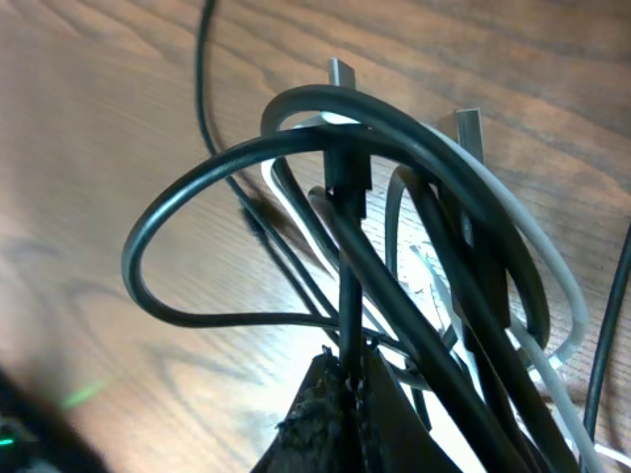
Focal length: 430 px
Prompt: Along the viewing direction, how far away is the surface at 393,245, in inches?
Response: The depth is 8.2 inches.

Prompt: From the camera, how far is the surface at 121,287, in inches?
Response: Somewhere near 13.6 inches.

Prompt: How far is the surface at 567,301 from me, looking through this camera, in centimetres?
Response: 18.0 centimetres.

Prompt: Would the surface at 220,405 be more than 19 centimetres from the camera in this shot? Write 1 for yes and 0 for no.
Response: 1

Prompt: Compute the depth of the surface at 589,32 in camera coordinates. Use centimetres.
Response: Somewhere near 15.7 centimetres.

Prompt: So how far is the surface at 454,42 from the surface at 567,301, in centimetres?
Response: 12.4 centimetres

